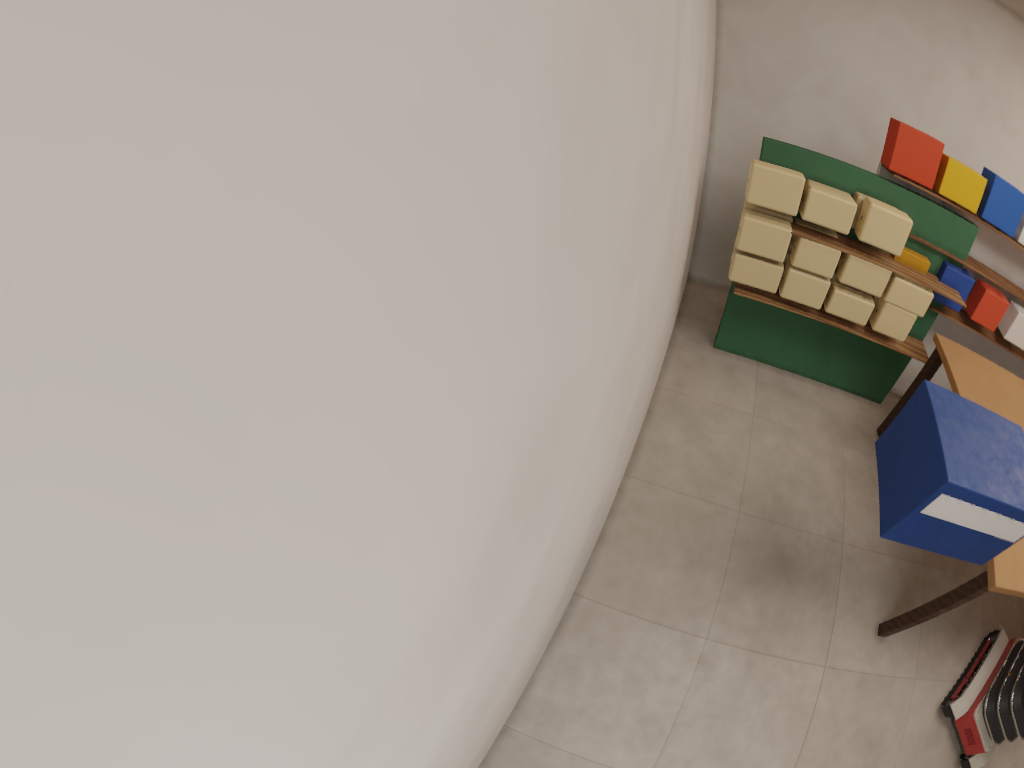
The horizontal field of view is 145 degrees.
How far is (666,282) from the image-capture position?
102.0cm

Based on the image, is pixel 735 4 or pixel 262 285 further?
pixel 735 4

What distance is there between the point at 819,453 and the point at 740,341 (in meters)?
0.814

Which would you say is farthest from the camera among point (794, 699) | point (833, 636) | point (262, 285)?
point (833, 636)

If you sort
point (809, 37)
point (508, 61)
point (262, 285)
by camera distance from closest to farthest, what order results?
point (262, 285), point (508, 61), point (809, 37)

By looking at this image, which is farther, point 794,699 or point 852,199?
point 852,199

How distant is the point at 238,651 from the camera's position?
0.276 feet

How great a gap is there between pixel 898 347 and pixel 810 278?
0.688m

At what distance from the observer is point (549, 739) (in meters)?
1.055

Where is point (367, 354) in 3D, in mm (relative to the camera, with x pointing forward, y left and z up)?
(113, 42, 9)

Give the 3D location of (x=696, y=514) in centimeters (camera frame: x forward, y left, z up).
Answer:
(160.7, -81.8, -57.8)

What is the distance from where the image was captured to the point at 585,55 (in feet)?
0.583

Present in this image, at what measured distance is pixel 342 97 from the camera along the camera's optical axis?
0.239 feet

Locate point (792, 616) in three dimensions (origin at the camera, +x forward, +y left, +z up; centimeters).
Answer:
(120.8, -116.9, -96.9)

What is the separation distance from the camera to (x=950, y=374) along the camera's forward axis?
1048 mm

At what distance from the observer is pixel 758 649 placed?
1154mm

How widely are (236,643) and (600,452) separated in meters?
0.646

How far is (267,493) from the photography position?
0.294 ft

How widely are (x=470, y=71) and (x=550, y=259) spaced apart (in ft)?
0.404

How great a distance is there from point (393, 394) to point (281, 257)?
2.47 inches

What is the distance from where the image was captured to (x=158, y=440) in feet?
0.194

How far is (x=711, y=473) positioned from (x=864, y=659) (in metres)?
1.217

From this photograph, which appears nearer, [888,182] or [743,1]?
[888,182]
